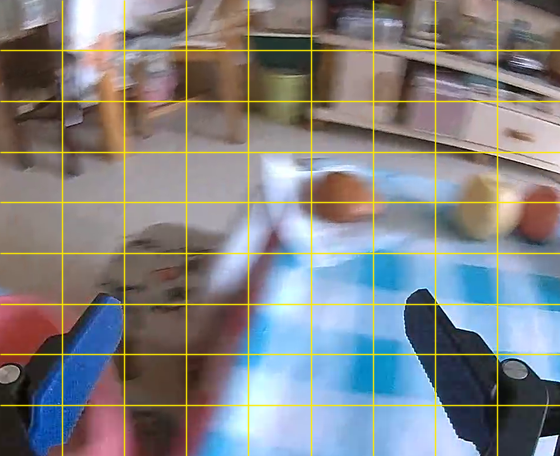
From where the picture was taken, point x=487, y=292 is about 33.4 centimetres away.
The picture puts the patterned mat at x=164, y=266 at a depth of 59.7 centimetres.
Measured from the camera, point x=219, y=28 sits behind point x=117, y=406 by 93.4 centimetres.
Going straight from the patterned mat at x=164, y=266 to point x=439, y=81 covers 120.9 centimetres.
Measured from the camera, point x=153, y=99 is 156.0 centimetres away.
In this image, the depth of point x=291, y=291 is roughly 33.0 centimetres.
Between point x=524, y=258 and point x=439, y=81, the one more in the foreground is point x=524, y=258.
